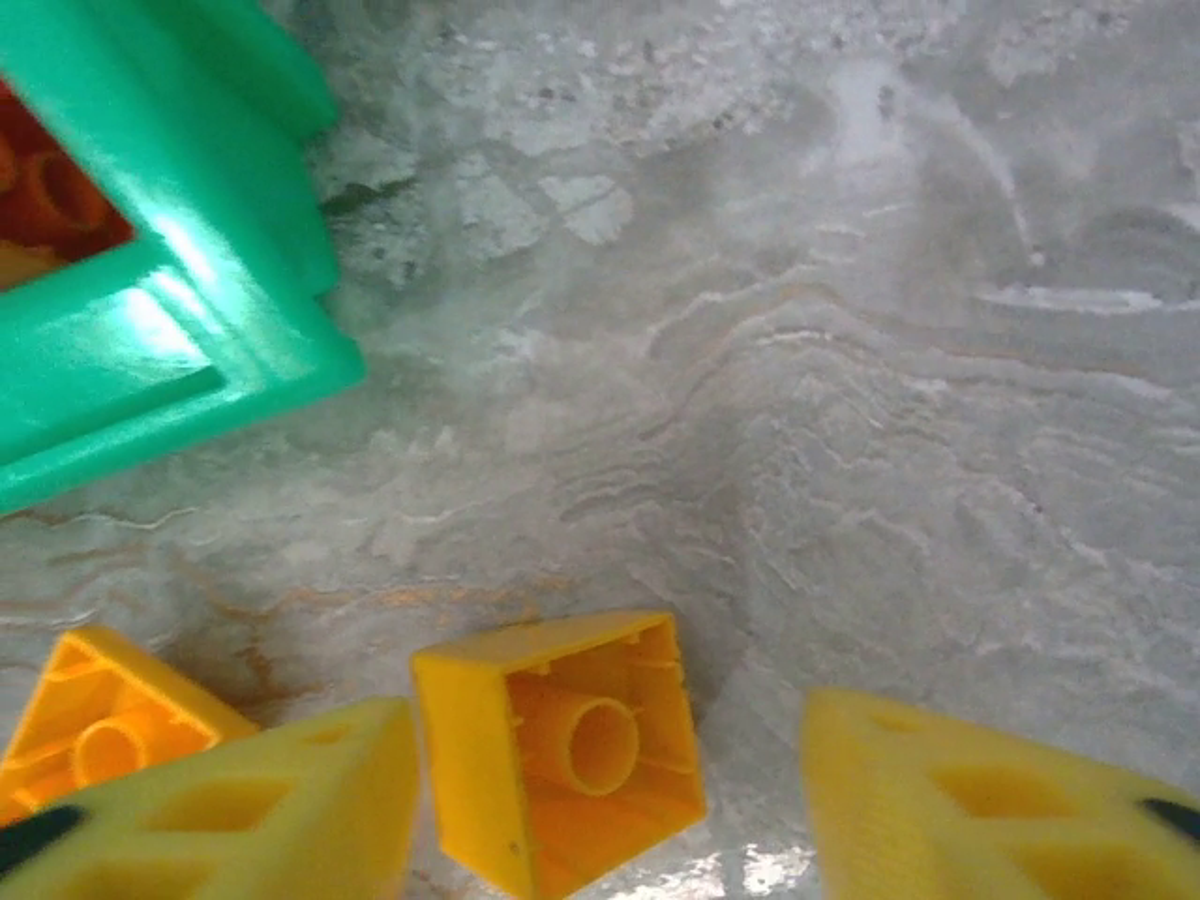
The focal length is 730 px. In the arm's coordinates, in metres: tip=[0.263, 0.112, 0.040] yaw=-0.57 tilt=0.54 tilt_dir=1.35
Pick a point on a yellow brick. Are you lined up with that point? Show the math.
Yellow brick: at (563, 750)
Going straight down, the gripper lands at: (626, 704)
Gap right in the picture ≈ -0.007 m
Gap up in the picture ≈ -0.004 m
Picture right, in the arm's axes = (cos(yaw), sin(yaw)) = (cos(-0.57), sin(-0.57)) = (0.842, -0.540)
Picture up, in the arm's axes = (-sin(yaw), cos(yaw)) = (0.540, 0.842)
Move = gap right × picture right + gap up × picture up = -0.007 × (0.842, -0.540) + (-0.004) × (0.540, 0.842) = (-0.008, 0.000) m
Target = tip + move = (0.263, 0.112) + (-0.008, 0.000) = (0.255, 0.112) m
Length of the move = √((-0.008)² + 0.000²) = 0.008 m
Lined up (within 0.02 m)? 0.008 < 0.02, so yes
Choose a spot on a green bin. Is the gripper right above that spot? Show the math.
Green bin: at (171, 321)
Going straight down, the gripper lands at: (626, 704)
Gap right in the picture ≈ -0.051 m
Gap up in the picture ≈ 0.053 m
Picture right, in the arm's axes = (cos(yaw), sin(yaw)) = (cos(-0.57), sin(-0.57)) = (0.842, -0.540)
Picture up, in the arm's axes = (-sin(yaw), cos(yaw)) = (0.540, 0.842)
Move = gap right × picture right + gap up × picture up = -0.051 × (0.842, -0.540) + 0.053 × (0.540, 0.842) = (-0.014, 0.072) m
Target = tip + move = (0.263, 0.112) + (-0.014, 0.072) = (0.249, 0.184) m
Length of the move = √((-0.014)² + 0.072²) = 0.073 m
Lined up (within 0.02 m)? 0.073 ≥ 0.02, so no
